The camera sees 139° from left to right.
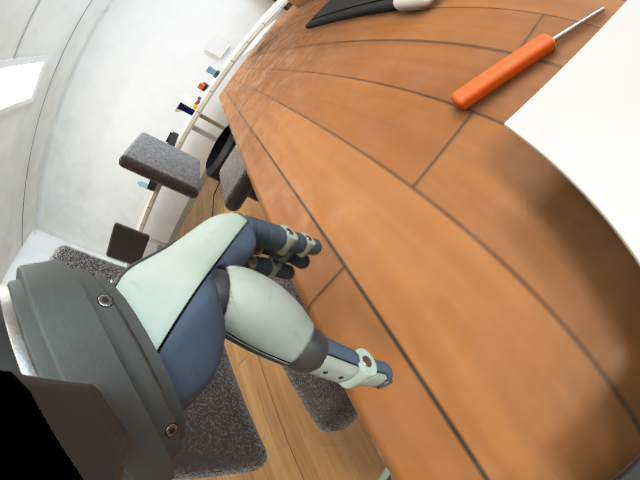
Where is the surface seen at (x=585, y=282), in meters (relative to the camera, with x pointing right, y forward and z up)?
(0.151, 0.094, -0.024)

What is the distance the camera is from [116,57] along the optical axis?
7.611ft

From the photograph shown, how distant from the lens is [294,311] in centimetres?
8.5

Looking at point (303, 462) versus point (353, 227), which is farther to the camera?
point (303, 462)

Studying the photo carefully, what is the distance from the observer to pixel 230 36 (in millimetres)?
2888

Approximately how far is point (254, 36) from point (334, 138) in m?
2.502

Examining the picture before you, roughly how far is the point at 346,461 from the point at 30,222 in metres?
5.785

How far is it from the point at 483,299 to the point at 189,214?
475.8cm

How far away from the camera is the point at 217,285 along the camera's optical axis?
0.075m

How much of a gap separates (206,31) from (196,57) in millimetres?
424

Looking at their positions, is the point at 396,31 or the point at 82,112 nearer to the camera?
the point at 396,31

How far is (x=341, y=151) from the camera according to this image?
29.6 centimetres

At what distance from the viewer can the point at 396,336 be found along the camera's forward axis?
175 millimetres

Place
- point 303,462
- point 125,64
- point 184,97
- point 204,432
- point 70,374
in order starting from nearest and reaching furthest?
point 70,374, point 204,432, point 303,462, point 184,97, point 125,64

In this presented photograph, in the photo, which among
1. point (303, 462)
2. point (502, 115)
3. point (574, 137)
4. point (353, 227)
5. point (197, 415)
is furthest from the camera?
point (303, 462)

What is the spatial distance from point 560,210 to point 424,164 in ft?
0.389

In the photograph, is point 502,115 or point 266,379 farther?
point 266,379

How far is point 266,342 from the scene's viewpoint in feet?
0.256

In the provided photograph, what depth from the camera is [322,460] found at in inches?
37.45

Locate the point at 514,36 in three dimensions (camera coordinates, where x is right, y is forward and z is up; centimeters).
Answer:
(19.9, 15.9, 20.9)

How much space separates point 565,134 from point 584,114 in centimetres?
2.0

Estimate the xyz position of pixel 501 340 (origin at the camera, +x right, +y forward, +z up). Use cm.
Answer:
(10.8, 12.3, -6.0)

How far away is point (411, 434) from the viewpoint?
0.448 ft
